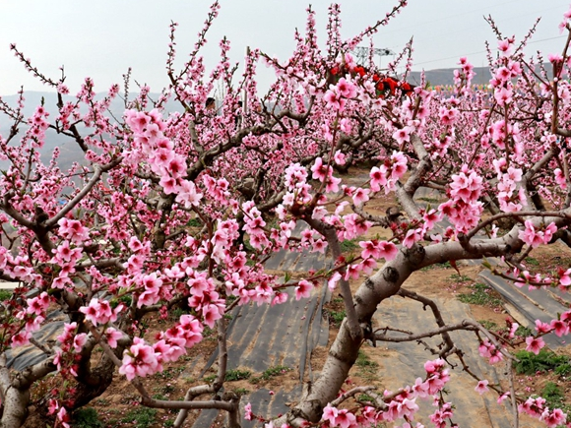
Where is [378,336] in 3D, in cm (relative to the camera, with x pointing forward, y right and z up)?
(275, 55, -73)

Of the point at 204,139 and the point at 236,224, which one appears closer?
the point at 236,224

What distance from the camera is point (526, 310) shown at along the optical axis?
26.0 ft

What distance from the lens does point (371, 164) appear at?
2763 centimetres

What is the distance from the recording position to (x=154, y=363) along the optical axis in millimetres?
1788

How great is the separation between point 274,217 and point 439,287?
5960 millimetres

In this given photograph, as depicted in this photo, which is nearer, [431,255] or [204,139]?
[431,255]

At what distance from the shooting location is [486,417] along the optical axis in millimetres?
5366

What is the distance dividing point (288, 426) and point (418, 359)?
5015 mm

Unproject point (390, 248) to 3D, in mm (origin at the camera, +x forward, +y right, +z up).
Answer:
(2369, 530, -175)

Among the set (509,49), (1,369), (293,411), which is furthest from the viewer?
(1,369)

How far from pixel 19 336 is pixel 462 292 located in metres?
8.39

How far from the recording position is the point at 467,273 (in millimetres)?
10584

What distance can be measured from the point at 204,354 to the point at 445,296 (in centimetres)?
501

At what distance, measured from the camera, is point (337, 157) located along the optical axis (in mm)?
2503

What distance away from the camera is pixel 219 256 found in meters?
2.50

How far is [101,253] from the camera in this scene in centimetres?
655

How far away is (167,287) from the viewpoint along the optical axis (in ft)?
8.11

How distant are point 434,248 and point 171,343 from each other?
160 centimetres

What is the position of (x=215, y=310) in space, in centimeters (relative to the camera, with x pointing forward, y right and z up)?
(210, -32, -44)

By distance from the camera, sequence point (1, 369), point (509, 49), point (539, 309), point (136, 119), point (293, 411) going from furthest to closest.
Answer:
point (539, 309), point (1, 369), point (509, 49), point (293, 411), point (136, 119)

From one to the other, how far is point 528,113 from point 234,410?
3000mm
